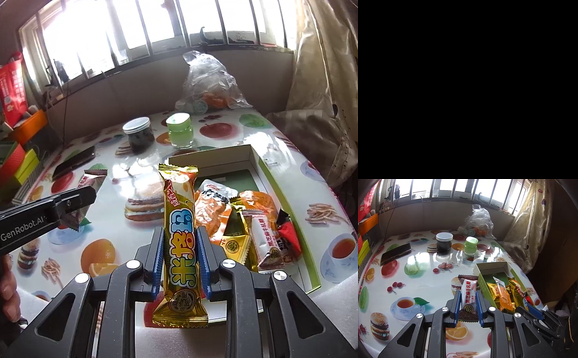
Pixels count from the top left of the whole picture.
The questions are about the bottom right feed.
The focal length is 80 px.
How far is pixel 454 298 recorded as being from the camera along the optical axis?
97 mm

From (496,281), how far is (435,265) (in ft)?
0.685

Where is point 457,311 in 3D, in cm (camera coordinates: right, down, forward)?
(-1.0, 4.1, 8.0)

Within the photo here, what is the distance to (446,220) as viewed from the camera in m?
0.478

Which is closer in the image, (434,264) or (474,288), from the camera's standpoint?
(474,288)

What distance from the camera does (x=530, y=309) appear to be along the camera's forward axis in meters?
0.122

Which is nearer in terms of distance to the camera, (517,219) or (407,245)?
(407,245)

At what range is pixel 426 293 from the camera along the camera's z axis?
20.5cm

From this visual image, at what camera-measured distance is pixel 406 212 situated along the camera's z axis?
325 millimetres

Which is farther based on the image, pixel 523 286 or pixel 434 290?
pixel 523 286

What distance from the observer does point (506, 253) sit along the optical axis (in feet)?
1.424

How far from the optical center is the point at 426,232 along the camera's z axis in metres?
0.434

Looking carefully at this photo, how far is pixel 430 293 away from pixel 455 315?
0.163 m

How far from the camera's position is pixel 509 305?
19.1 cm

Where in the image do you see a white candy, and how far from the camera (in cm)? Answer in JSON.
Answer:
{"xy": [469, 294], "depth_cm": 11.2}

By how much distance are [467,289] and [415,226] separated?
556 mm

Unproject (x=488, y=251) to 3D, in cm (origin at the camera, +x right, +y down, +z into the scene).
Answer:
(10.7, -10.2, 40.9)

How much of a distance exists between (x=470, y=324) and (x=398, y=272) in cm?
27.5
